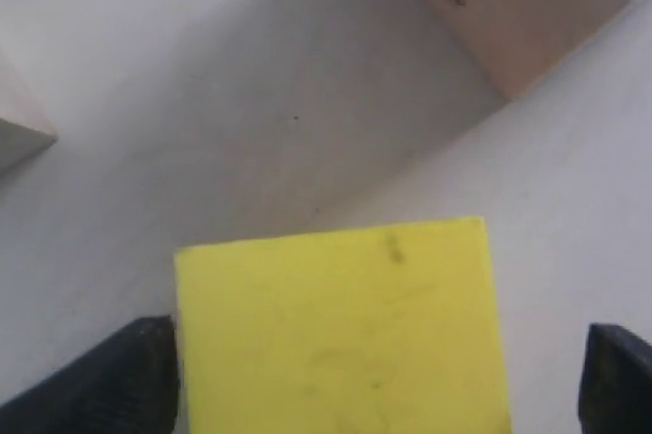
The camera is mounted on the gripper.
How far away from the viewer does the yellow cube located at (340, 404) sit? [millimeters] Just the number.

116

how much to move the arm left or right and up or down so it lines up with the yellow cube located at (340, 404)
[millimeters] Just the number. Use signs: + is right and up.

[-9, -4]

